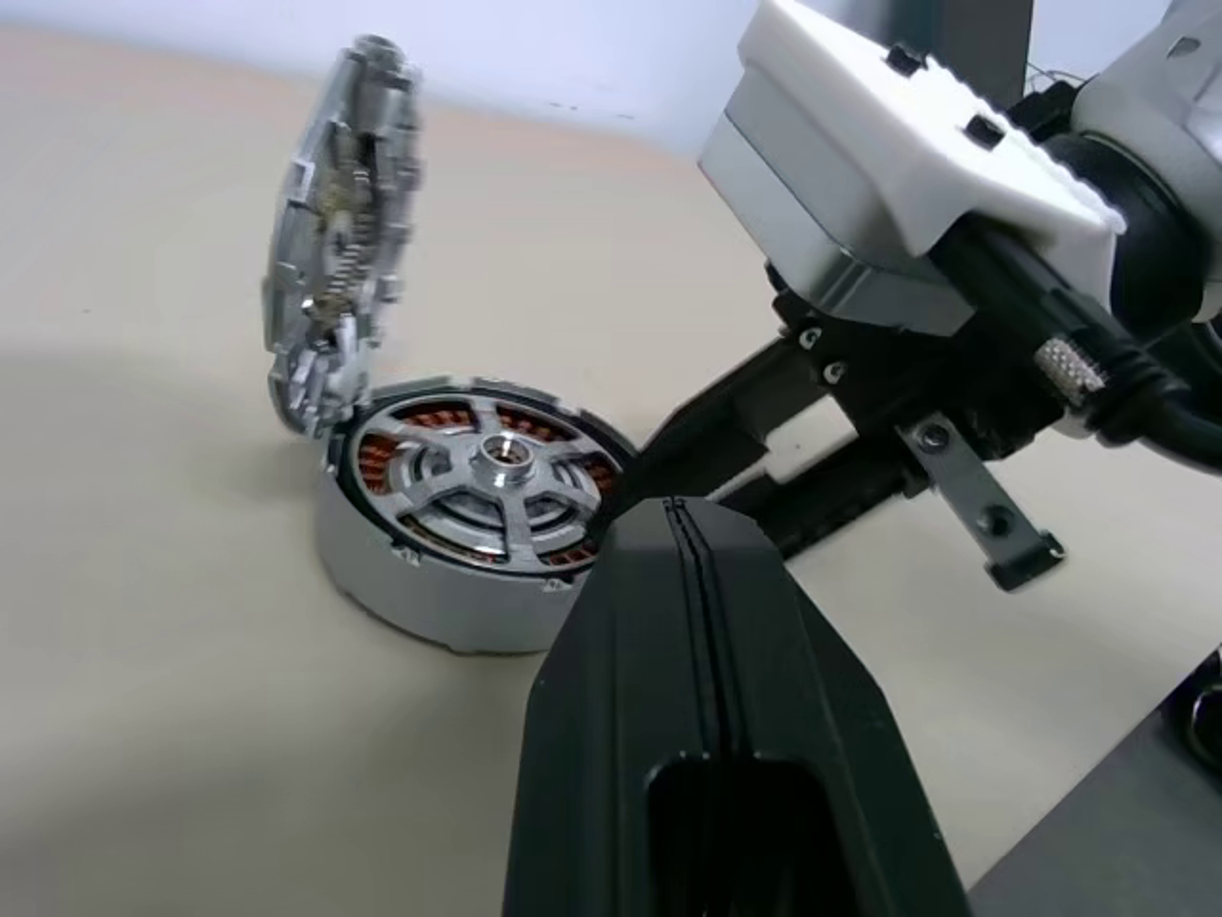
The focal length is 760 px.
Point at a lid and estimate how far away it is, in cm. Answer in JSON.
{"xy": [354, 170], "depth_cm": 15.8}
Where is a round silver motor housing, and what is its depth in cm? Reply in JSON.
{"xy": [430, 564], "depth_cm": 17.0}
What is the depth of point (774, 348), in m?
0.171
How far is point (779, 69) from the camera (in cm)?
11.0
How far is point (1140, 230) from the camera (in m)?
0.147
